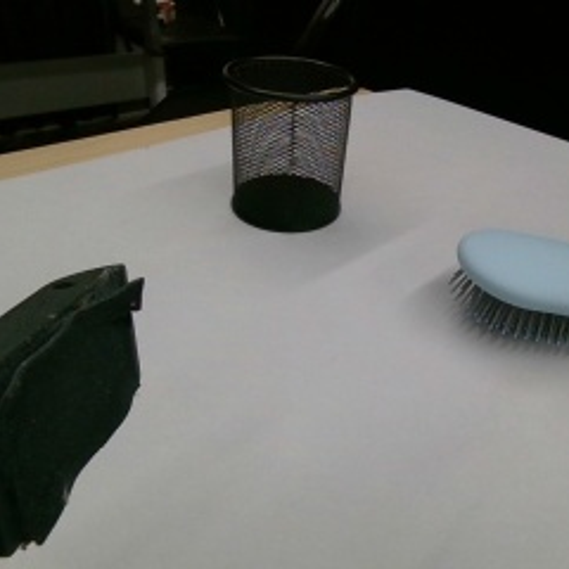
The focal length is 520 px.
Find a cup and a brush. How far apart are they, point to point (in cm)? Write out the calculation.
Cup: at (276, 126), depth: about 32.0 cm
Brush: at (546, 290), depth: about 28.5 cm
Difference in the image plane: about 18.5 cm
Depth difference = 32.0 - 28.5 = 3.5 cm
Straight-line distance = sqrt(difference in the image plane^2 + depth difference^2) = sqrt(18.5^2 + 3.5^2) = 18.8 cm
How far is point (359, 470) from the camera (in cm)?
21.7
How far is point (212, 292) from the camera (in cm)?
30.4
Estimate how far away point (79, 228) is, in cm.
34.4
